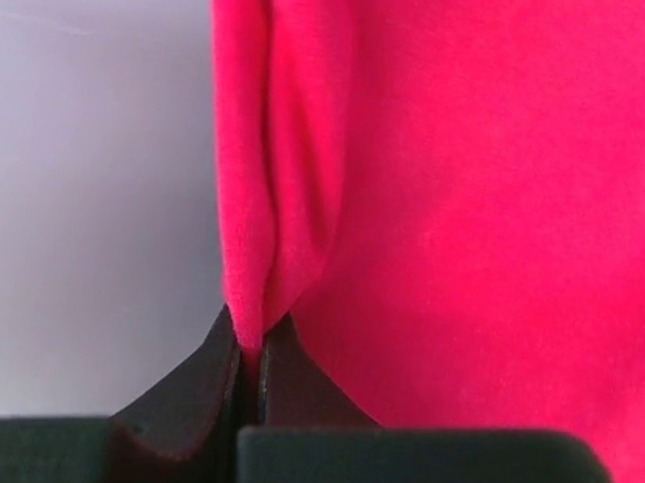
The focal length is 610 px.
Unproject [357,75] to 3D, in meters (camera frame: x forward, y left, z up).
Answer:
(0.161, -0.009, 0.044)

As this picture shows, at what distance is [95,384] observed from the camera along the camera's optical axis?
236 mm

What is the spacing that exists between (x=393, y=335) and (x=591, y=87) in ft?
0.299

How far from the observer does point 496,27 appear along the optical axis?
6.70 inches

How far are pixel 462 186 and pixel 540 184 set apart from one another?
0.076ft

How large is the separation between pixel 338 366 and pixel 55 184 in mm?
117

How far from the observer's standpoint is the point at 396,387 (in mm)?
164

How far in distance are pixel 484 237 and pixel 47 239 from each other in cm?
14.6

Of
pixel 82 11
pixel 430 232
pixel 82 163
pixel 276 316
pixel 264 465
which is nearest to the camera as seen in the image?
pixel 264 465

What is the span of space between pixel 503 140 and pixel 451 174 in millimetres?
18

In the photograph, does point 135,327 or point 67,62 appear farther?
point 135,327

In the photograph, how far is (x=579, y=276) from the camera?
176 mm

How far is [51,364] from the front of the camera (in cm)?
22.6

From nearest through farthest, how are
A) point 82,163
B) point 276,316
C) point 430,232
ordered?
point 276,316 < point 430,232 < point 82,163

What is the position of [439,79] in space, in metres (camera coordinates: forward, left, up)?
(0.167, -0.032, 0.044)

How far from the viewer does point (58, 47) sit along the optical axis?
0.603 feet

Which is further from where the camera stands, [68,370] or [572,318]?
[68,370]

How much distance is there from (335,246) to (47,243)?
0.364ft

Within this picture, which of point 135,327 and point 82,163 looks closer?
point 82,163

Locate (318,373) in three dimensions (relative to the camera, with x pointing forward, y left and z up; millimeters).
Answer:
(96, 1, -21)

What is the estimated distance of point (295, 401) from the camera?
85 mm

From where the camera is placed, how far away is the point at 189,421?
0.076 m

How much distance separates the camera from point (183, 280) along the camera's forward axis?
261 mm
